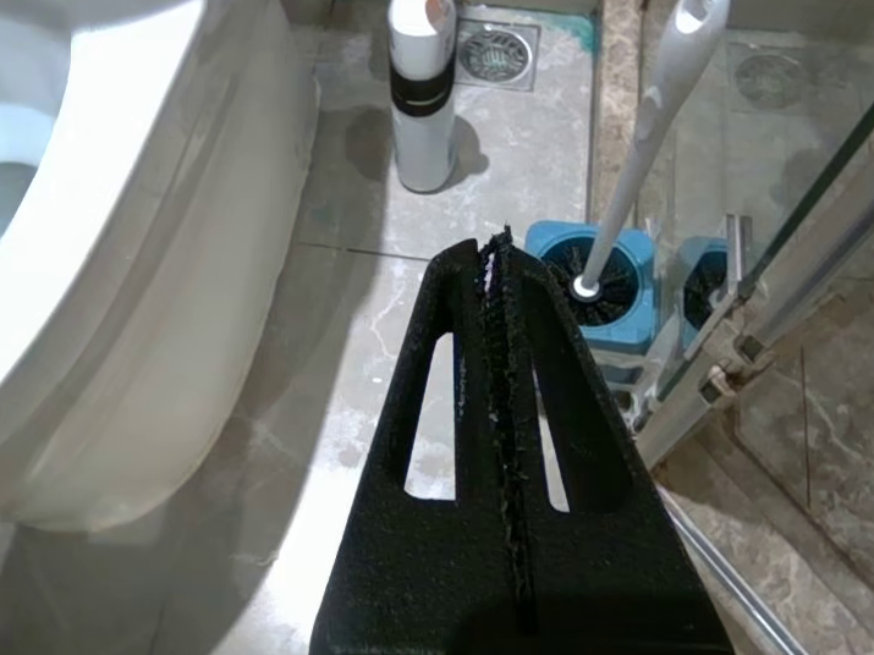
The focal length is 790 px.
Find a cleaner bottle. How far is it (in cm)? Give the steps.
Pixel: (422, 10)
Edges: (390, 71), (454, 71)
Span in pixels = 454 - 390 = 64 px
Physical span ≈ 5.5 cm
Distance from the camera = focal length × physical span / span in pixels = 790 × 5.5 / 64 = 67.9 cm
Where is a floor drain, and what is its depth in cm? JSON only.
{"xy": [775, 95], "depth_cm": 38.4}
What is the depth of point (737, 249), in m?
0.408
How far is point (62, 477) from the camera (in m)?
0.571
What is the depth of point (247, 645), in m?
0.646
